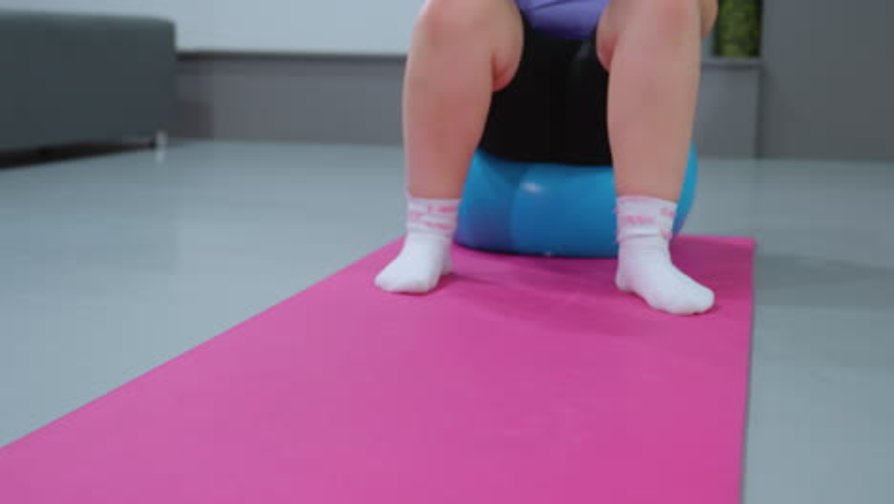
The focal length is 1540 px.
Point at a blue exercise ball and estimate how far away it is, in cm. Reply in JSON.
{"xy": [547, 207], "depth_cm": 285.3}
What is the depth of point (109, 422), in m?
2.022
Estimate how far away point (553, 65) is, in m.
2.812
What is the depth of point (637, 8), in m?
2.535
